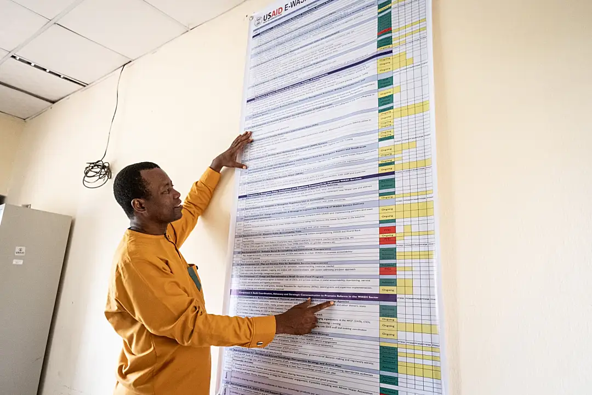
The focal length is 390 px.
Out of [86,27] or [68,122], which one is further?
[68,122]

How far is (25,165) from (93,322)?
6.58 feet

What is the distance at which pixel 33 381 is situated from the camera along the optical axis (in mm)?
2369

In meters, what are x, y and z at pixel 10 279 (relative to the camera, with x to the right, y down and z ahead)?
(-1.70, 0.49, 2.34)

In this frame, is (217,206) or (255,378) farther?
(217,206)

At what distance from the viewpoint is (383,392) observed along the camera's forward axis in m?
1.09

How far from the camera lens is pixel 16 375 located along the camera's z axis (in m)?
2.30

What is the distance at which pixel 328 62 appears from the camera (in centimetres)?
149

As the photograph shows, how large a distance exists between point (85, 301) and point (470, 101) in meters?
2.28

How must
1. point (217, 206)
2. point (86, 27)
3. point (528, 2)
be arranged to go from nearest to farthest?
point (528, 2) → point (217, 206) → point (86, 27)

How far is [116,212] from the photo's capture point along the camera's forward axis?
227 cm

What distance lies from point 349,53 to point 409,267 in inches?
31.3

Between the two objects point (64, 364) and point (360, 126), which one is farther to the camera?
point (64, 364)

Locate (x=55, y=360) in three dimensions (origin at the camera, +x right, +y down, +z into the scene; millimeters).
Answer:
(-1474, 996, 2396)

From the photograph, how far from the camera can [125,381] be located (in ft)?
4.18

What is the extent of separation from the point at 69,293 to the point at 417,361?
2274mm

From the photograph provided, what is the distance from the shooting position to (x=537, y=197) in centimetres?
97

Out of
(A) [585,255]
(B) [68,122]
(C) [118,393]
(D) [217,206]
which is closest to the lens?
(A) [585,255]

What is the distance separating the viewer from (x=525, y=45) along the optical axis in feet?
3.47

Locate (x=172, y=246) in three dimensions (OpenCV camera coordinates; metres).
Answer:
(-0.44, 0.18, 1.41)

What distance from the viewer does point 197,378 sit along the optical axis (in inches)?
49.5

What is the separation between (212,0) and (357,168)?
4.11 feet

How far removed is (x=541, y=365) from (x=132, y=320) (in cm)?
115
